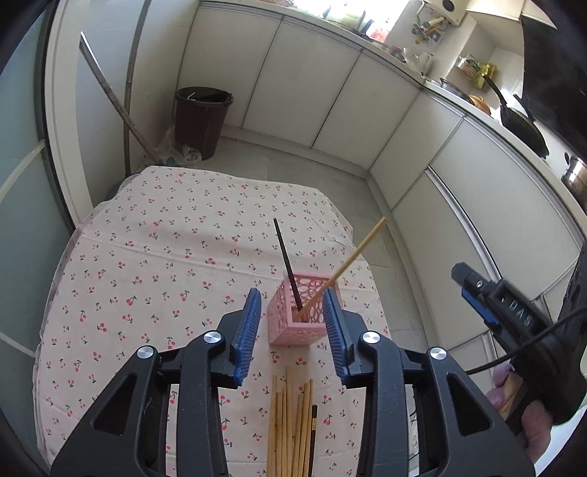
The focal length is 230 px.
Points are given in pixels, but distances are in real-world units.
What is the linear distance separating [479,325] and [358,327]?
30.35 inches

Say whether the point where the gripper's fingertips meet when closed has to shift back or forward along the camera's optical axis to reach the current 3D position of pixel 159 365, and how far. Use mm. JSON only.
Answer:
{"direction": "back", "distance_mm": 71}

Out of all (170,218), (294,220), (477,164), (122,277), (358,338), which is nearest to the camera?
(358,338)

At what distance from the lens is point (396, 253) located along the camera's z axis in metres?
1.042

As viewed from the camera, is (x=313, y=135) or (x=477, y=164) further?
(x=313, y=135)

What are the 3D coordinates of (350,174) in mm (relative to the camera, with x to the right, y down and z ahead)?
(365, -421, 1382)

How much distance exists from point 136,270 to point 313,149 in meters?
1.148

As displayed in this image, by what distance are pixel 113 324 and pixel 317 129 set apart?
120.7 centimetres

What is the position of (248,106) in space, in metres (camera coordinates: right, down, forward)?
(-0.224, -0.673, 0.989)

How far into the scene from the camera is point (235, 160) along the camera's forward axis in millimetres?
1034

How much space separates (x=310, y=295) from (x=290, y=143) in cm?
107.1

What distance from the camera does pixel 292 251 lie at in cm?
43.7

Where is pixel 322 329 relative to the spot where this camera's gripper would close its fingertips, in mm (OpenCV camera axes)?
(36, 74, 128)

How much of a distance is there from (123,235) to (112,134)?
0.429m

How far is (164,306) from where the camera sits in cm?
28.5

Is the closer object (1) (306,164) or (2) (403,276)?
(2) (403,276)

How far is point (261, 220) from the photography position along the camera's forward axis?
0.460 metres

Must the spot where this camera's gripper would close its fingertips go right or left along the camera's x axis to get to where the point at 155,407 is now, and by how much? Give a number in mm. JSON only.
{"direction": "left", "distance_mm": 42}

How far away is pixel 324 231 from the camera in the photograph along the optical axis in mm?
510

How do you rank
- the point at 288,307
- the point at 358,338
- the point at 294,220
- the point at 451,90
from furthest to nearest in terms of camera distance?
the point at 451,90 → the point at 294,220 → the point at 288,307 → the point at 358,338

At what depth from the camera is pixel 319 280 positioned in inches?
12.09

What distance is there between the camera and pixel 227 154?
1.045m

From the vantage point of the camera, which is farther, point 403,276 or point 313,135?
point 313,135

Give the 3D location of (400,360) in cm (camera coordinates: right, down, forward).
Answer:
(3.6, 4.0, 6.1)

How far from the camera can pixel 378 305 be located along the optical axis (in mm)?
437

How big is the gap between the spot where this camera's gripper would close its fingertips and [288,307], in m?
0.134

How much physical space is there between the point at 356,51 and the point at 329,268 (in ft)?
3.369
